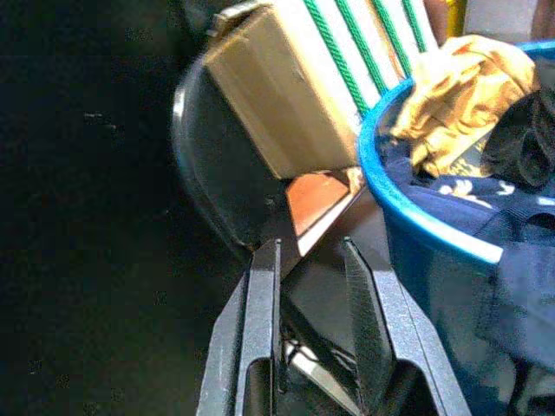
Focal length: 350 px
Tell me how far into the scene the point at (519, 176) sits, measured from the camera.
30.5 cm
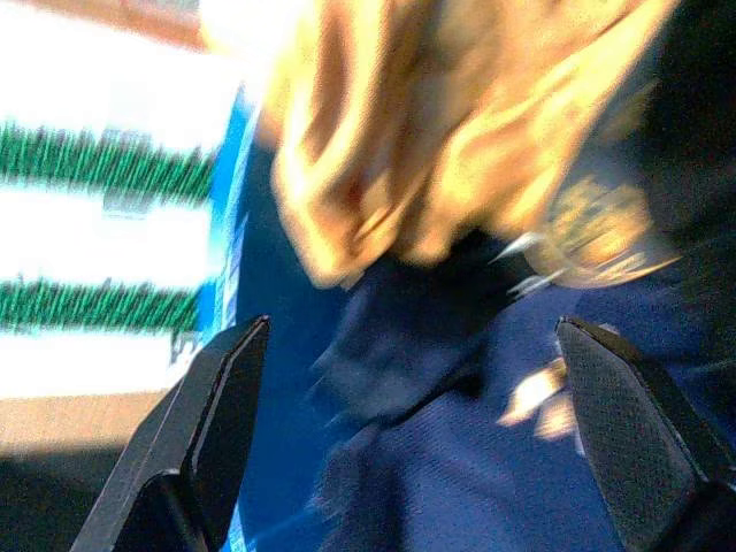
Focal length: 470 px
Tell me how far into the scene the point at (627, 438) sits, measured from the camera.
8.4 cm
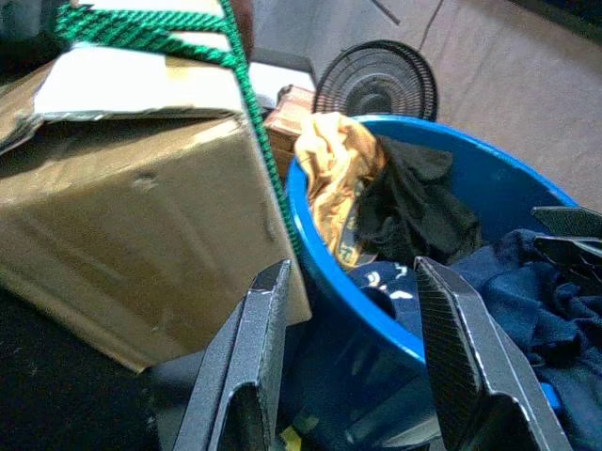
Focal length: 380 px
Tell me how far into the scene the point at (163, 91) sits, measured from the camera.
13.7 cm
